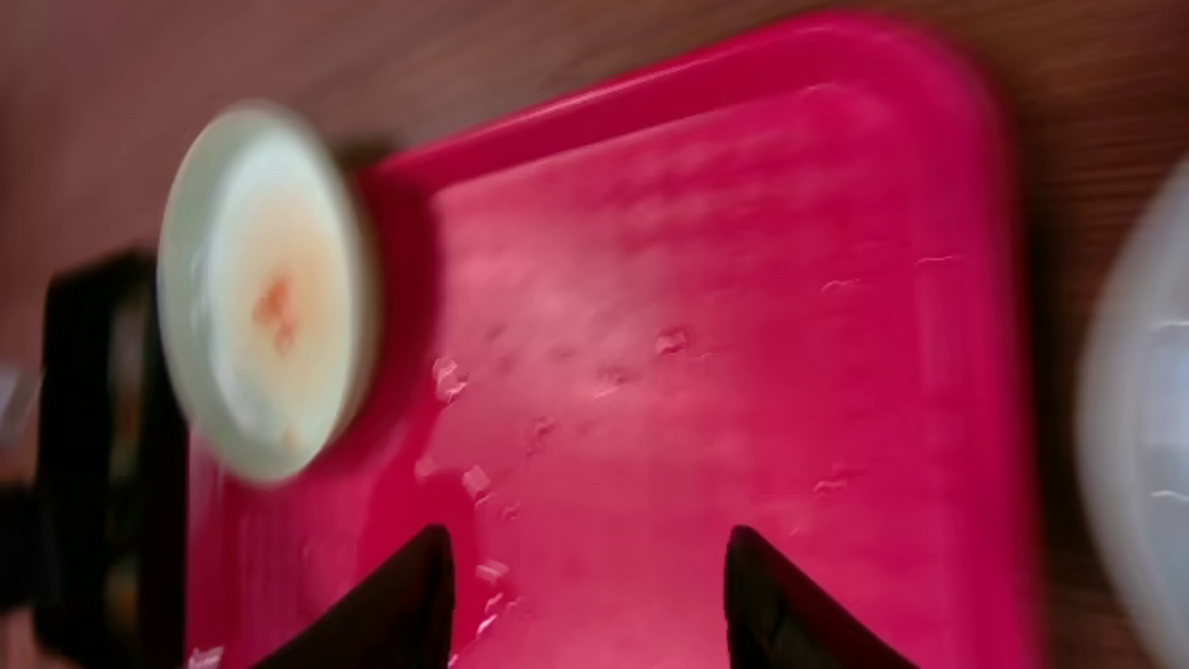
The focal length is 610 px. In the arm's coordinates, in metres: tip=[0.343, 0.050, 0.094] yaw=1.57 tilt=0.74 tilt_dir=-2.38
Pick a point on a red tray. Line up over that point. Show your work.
Red tray: pixel (703, 266)
Going straight down, the gripper lands at: (770, 472)
Error right in the image: about -0.021 m
Error up in the image: about 0.065 m
Image right, in the arm's axes = (cos(yaw), sin(yaw)) = (cos(1.57), sin(1.57)) = (0.001, 1.000)
Image up, in the arm's axes = (-sin(yaw), cos(yaw)) = (-1.000, 0.001)
Move = error right * image right + error up * image up = -0.021 * (0.001, 1.000) + 0.065 * (-1.000, 0.001) = (-0.065, -0.021) m
Target = tip + move = (0.343, 0.050) + (-0.065, -0.021) = (0.278, 0.029) m
Distance to move = sqrt((-0.065)^2 + (-0.021)^2) = 0.068 m
Lined up to begin with (within 0.02 m)? 0.068 >= 0.02, so no
